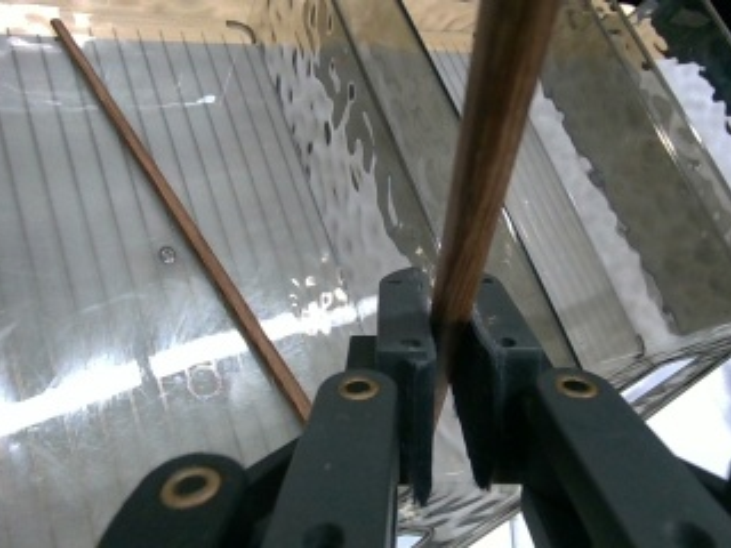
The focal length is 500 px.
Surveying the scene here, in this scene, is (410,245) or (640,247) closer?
(410,245)

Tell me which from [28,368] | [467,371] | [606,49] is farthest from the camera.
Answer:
[606,49]

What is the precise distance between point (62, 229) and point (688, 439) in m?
0.363

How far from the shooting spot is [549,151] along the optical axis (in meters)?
0.342

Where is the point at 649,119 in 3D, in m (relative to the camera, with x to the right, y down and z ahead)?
(0.167, -0.090, 0.279)

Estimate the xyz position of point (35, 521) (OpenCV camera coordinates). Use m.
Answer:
(-0.102, 0.077, 0.158)

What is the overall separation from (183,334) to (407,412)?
0.472 feet

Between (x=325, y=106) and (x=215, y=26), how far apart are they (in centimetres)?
8.8

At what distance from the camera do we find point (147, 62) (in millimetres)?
238

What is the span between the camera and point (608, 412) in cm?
6.2

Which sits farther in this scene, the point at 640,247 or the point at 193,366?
the point at 640,247

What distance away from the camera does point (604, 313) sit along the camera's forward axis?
0.308m

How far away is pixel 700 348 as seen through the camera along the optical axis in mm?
263

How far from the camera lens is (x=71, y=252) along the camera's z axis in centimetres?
19.4

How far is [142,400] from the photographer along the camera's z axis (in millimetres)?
185

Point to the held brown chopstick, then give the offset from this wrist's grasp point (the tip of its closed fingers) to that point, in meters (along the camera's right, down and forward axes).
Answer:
[487, 160], offset (-0.001, -0.021, -0.049)

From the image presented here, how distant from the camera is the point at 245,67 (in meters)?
0.260

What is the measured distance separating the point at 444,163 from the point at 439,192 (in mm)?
14
